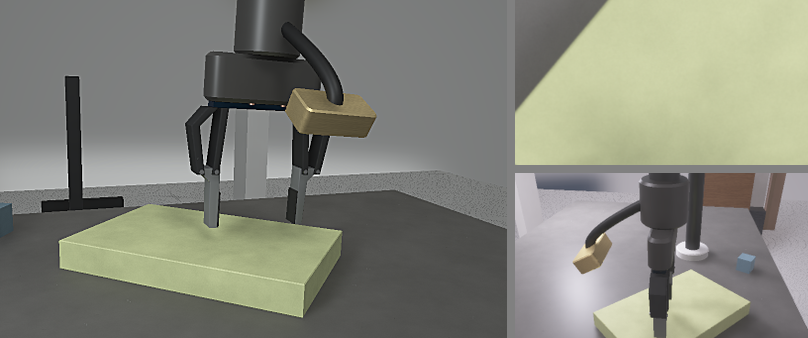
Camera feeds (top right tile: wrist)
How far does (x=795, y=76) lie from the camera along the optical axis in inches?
5.19

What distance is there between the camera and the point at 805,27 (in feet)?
0.406

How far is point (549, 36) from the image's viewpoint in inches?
6.27

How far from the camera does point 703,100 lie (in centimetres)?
13.7

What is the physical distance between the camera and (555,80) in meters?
0.135

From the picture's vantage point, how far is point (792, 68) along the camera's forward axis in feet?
0.428

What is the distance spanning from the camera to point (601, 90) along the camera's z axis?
0.447 ft

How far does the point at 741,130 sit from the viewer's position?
0.467 ft
